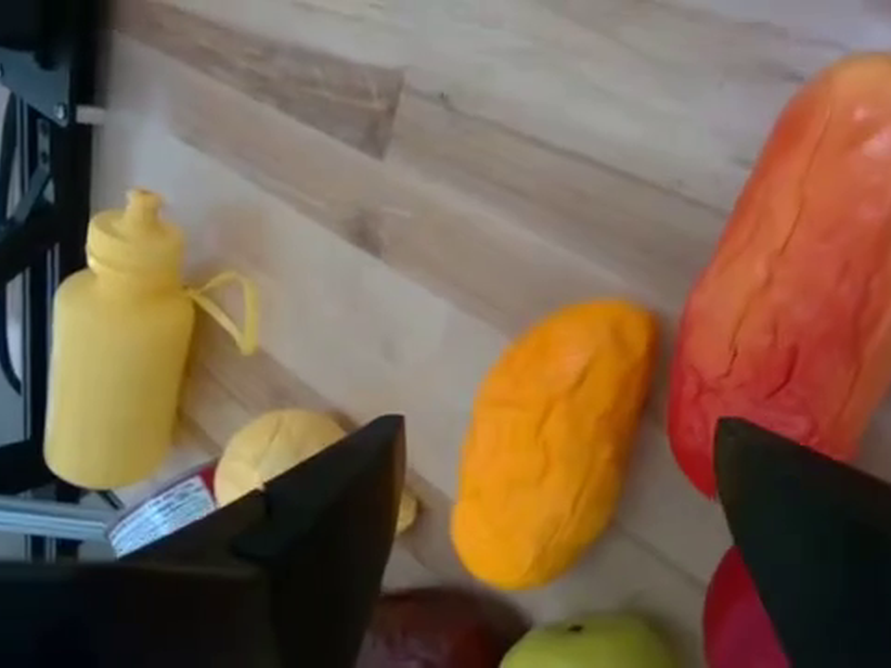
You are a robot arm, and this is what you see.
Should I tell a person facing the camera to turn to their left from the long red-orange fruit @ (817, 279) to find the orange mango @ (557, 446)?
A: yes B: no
B
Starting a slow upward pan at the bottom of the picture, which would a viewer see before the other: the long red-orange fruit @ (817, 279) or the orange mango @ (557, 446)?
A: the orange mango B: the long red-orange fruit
A
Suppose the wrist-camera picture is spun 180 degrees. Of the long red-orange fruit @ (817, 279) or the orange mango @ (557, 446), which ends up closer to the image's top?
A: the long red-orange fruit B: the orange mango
B
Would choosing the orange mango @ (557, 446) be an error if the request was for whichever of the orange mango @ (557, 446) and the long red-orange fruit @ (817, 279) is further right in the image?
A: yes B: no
A
